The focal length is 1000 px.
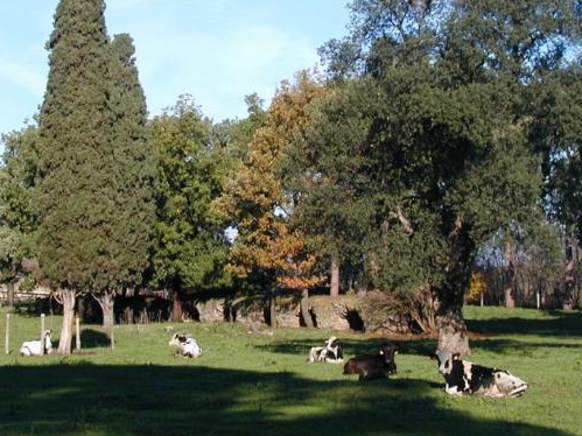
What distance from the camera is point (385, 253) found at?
32.1 meters

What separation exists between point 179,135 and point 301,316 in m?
14.1

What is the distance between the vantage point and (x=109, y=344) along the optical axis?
4335cm

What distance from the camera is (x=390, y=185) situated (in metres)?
33.3

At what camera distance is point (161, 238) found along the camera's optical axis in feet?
207

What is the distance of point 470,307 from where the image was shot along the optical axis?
7067 centimetres

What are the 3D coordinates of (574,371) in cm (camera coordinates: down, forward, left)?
(433, 2845, -801)

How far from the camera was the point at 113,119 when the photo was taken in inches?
1437

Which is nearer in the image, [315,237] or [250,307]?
[315,237]

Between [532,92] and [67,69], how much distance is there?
16179mm

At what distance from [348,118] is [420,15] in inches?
162

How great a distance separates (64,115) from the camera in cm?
3545

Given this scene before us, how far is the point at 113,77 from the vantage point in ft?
122

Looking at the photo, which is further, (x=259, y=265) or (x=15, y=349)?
(x=259, y=265)

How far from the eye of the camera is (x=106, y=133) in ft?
118

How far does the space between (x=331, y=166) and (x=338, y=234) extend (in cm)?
247

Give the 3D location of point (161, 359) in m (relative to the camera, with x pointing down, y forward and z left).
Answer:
(4.70, 33.57, 4.30)

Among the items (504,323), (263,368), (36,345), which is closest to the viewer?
(263,368)

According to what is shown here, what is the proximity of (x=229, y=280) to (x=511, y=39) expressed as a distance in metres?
34.9

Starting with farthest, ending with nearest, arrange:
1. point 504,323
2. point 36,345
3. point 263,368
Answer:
point 504,323, point 36,345, point 263,368

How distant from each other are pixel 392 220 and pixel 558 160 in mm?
5831

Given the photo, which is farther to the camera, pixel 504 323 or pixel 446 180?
pixel 504 323

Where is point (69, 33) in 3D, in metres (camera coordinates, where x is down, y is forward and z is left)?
(-6.62, 35.86, 7.94)
